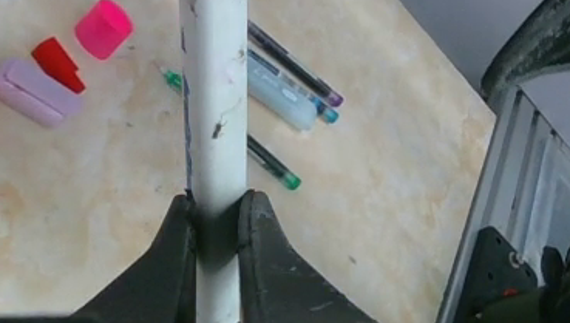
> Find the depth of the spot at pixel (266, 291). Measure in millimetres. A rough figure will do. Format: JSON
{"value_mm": 93}
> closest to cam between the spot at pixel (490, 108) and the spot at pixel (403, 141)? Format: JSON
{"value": "spot at pixel (403, 141)"}
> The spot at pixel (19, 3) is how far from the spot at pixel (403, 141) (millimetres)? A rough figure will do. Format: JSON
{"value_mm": 327}
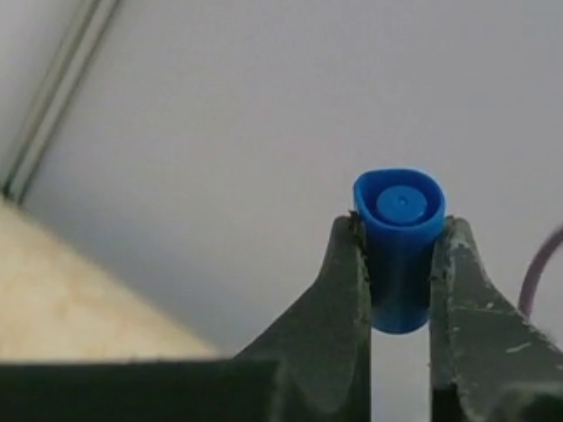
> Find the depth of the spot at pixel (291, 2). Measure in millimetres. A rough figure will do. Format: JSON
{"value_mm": 785}
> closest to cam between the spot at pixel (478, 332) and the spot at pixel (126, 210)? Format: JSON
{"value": "spot at pixel (478, 332)"}
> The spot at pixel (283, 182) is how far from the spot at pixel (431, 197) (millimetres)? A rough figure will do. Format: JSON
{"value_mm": 709}
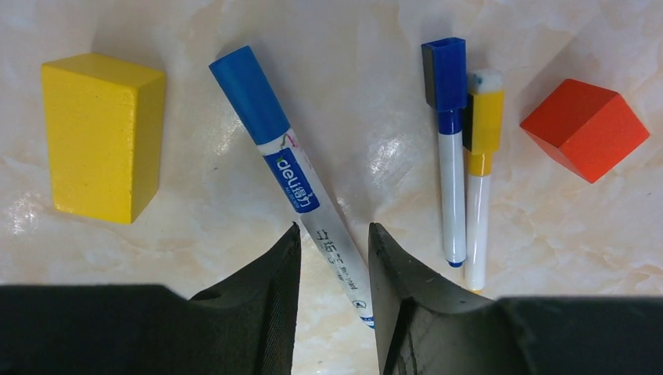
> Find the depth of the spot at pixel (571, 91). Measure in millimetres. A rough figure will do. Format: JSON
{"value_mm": 128}
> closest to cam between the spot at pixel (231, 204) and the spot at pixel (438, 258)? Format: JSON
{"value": "spot at pixel (231, 204)"}
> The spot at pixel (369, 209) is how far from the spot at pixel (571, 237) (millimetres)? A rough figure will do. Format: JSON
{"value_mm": 110}
